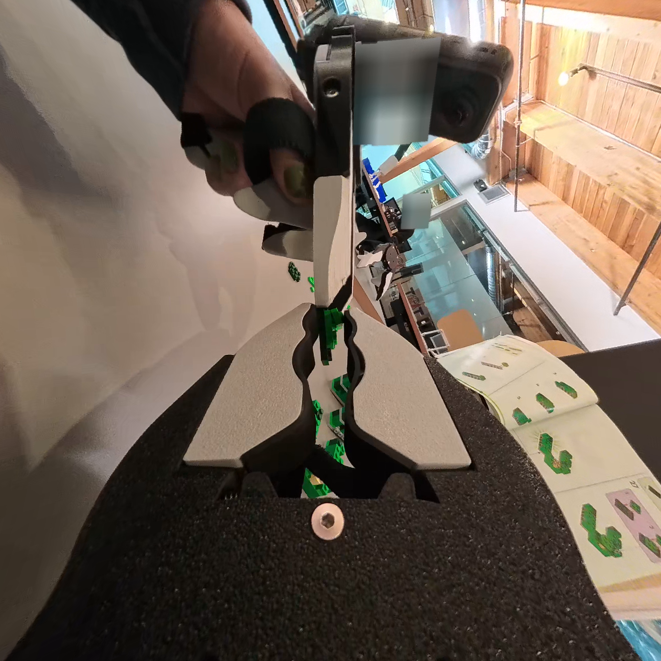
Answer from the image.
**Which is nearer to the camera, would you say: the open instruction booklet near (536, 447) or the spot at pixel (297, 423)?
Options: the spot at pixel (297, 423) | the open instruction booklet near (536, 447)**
the spot at pixel (297, 423)

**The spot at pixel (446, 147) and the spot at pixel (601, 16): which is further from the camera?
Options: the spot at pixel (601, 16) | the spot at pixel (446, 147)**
the spot at pixel (446, 147)

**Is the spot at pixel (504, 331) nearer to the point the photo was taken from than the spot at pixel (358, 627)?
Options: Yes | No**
No

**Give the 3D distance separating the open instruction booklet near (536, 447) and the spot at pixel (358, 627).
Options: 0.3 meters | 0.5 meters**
0.5 meters

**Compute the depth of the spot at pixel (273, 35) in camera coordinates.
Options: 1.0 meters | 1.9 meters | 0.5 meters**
1.0 meters

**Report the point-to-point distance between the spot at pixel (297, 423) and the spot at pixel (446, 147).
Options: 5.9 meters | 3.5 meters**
5.9 meters

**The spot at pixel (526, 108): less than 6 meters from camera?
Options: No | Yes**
Yes

